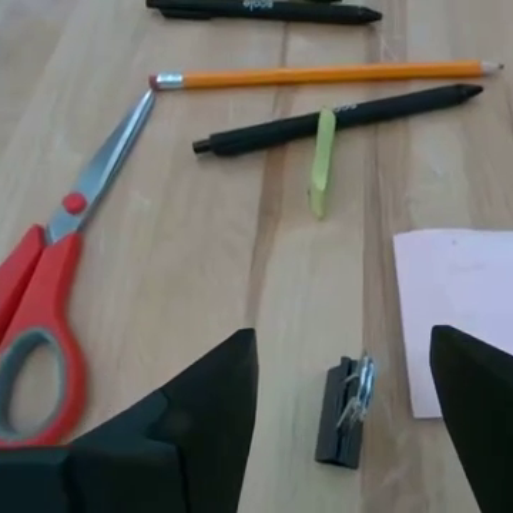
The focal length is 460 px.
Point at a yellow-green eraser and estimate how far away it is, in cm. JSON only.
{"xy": [324, 160], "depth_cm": 19.8}
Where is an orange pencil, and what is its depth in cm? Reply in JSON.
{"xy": [324, 71], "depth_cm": 24.4}
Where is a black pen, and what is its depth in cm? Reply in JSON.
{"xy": [344, 117], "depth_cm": 22.6}
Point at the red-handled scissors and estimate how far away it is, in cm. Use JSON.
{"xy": [3, 335], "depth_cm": 18.5}
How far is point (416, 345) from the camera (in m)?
0.170
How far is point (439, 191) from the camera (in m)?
0.210
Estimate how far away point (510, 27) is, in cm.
26.1
